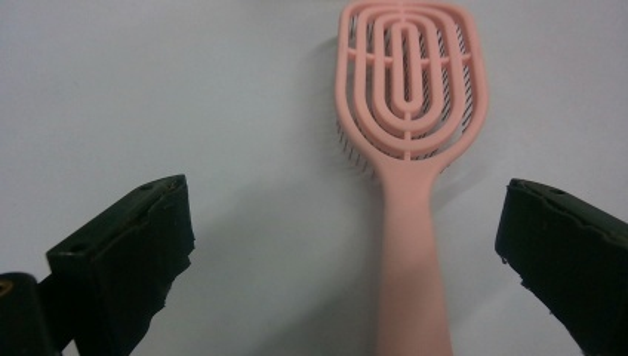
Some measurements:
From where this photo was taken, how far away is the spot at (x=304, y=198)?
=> roughly 16.9 centimetres
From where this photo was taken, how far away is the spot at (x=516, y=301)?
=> roughly 14.4 centimetres
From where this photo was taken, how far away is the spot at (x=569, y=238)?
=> roughly 7.0 centimetres
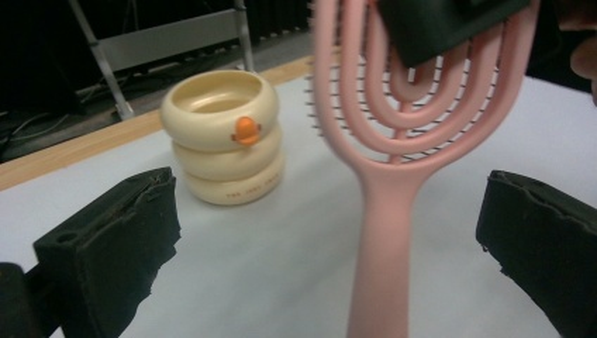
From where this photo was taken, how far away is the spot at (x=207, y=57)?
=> roughly 207.0 centimetres
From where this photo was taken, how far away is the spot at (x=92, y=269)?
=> roughly 5.7 centimetres
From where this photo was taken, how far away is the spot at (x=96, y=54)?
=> roughly 138.2 centimetres
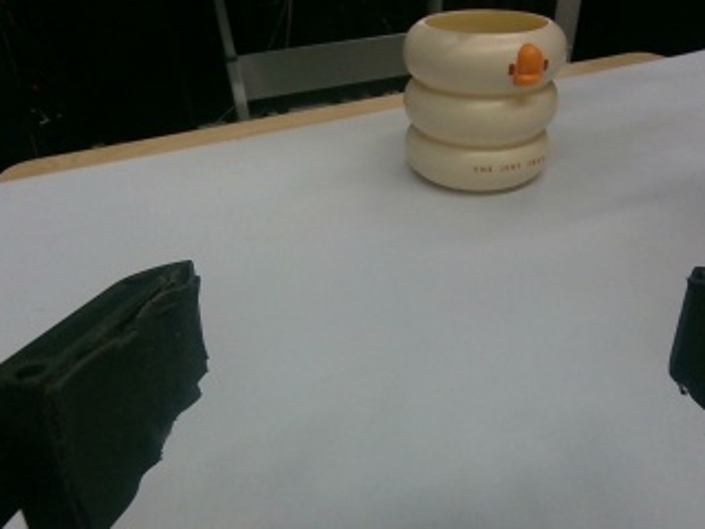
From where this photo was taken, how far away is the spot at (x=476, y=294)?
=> roughly 23.8 centimetres
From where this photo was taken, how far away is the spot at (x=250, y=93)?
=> roughly 170.0 centimetres
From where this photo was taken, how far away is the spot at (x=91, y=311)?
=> roughly 7.2 centimetres
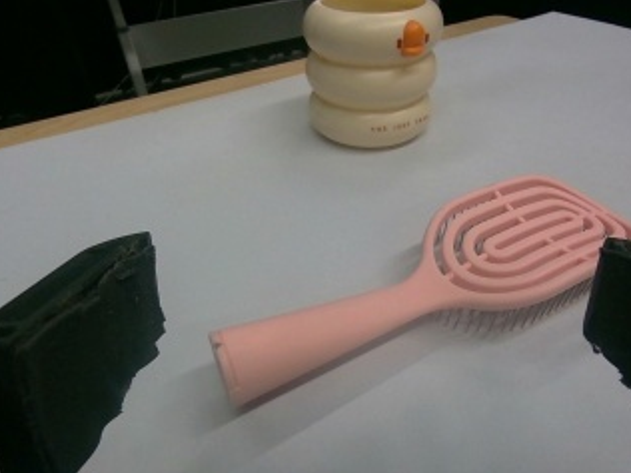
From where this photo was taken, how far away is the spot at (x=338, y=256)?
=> roughly 25.2 centimetres
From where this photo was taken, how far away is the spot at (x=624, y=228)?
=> roughly 21.8 centimetres
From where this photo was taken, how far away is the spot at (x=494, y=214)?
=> roughly 22.6 centimetres
